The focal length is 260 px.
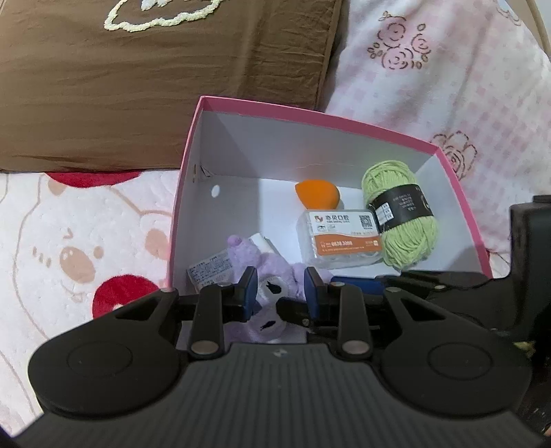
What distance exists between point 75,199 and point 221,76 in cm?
20.9

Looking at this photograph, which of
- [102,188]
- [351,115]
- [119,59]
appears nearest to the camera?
[119,59]

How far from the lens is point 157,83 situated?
209 millimetres

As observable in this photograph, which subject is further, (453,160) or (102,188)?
(453,160)

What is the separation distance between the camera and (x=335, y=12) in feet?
0.714

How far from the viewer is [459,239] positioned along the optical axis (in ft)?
0.773

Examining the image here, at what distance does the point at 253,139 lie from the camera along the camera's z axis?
0.247m

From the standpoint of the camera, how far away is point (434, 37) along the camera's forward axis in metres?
0.195

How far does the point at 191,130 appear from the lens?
0.177 m

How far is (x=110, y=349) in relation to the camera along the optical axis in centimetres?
5.0

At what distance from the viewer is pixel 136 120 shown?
0.222 meters

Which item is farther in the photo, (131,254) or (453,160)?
(453,160)

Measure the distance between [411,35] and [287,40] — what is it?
0.142 meters

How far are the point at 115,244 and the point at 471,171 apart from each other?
0.459 meters

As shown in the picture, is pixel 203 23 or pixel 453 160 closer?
pixel 203 23

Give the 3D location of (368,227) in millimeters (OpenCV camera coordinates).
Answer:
(98, 17, 268)

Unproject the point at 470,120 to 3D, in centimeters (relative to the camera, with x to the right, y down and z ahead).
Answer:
(25.6, -12.2, 25.6)

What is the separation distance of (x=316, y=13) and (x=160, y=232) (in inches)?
10.96

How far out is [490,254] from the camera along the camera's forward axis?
35.0 cm

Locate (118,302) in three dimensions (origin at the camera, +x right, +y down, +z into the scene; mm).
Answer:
(-148, 83, 194)

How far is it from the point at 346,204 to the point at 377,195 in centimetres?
5.1

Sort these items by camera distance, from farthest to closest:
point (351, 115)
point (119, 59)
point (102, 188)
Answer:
point (351, 115)
point (102, 188)
point (119, 59)

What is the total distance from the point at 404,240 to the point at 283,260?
13.7cm
